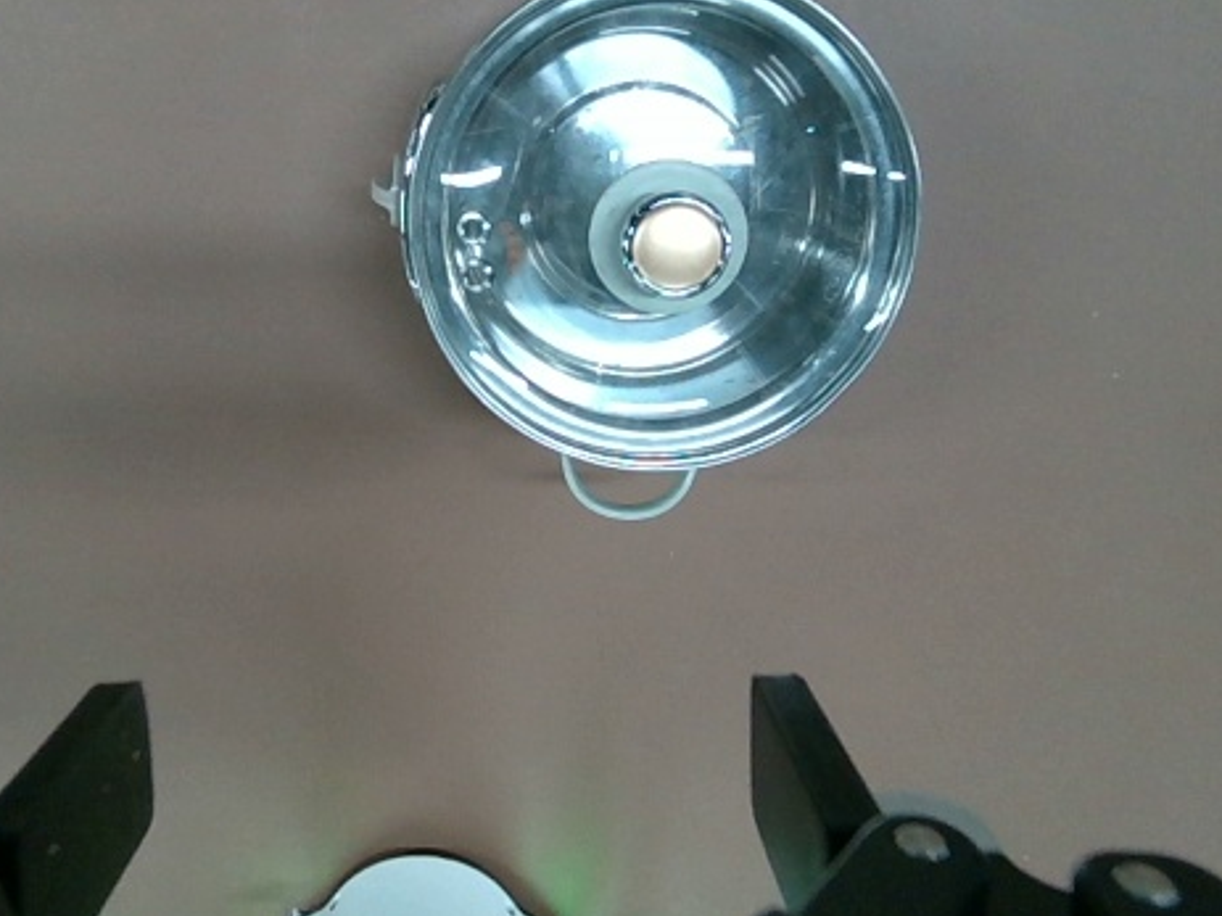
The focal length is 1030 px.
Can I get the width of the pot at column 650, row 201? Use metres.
~0.243 metres
